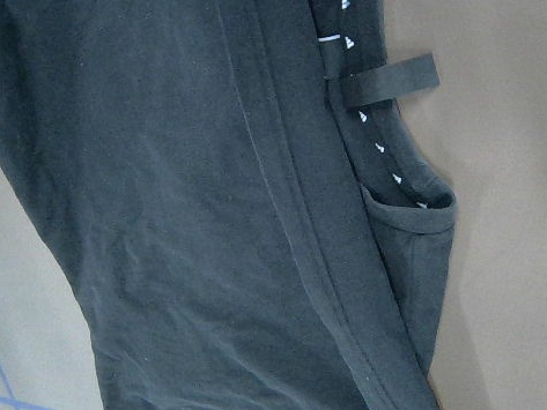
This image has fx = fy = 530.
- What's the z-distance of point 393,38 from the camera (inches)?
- About 10.4 in
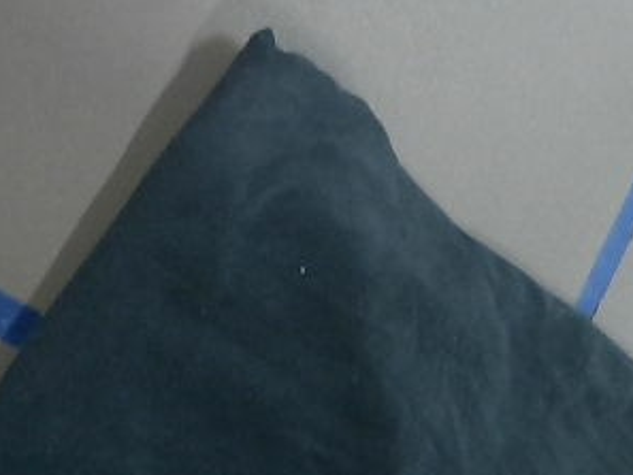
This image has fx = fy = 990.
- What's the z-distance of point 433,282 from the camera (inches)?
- About 11.3 in
